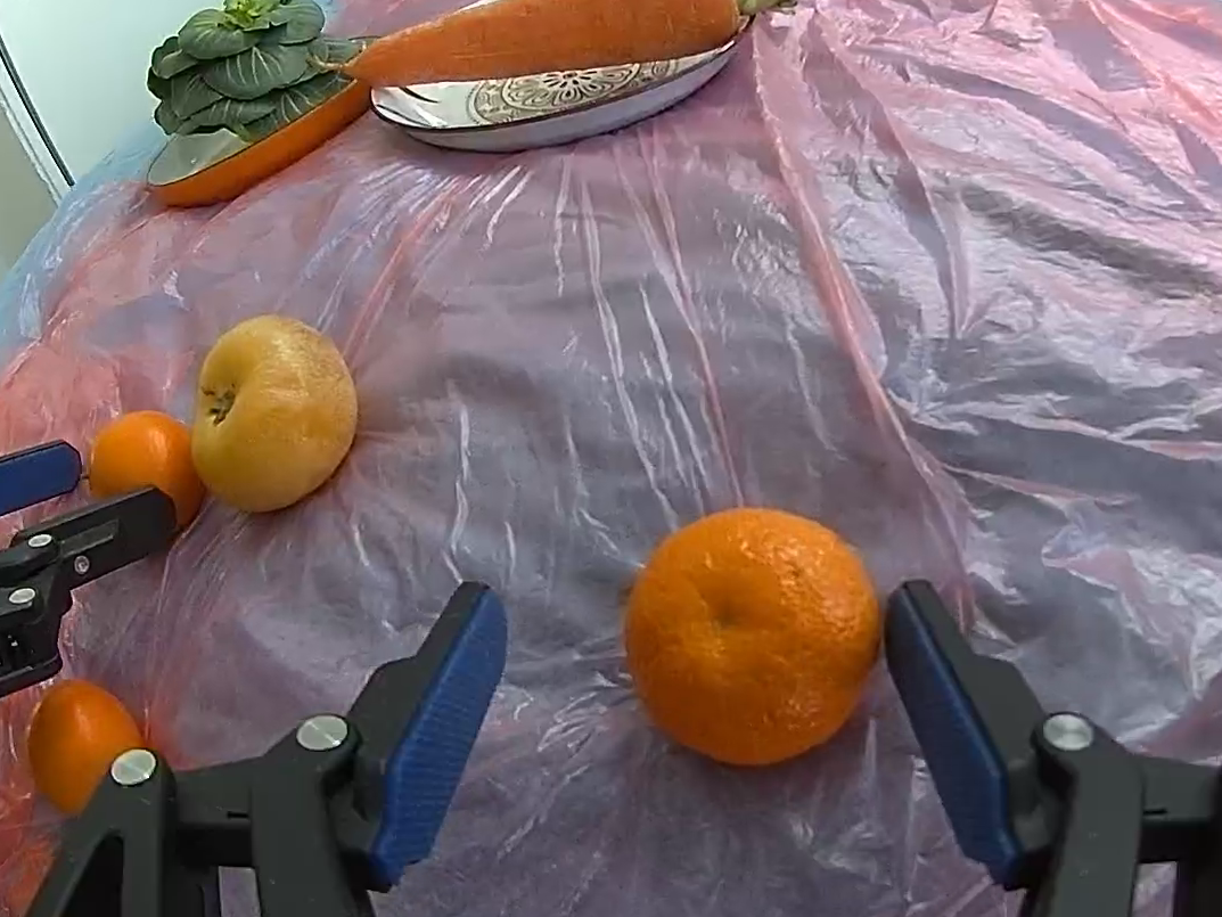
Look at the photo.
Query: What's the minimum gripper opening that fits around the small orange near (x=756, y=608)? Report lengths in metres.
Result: 0.042 m.
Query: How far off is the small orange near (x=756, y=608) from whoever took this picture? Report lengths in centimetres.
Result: 10.5 cm.
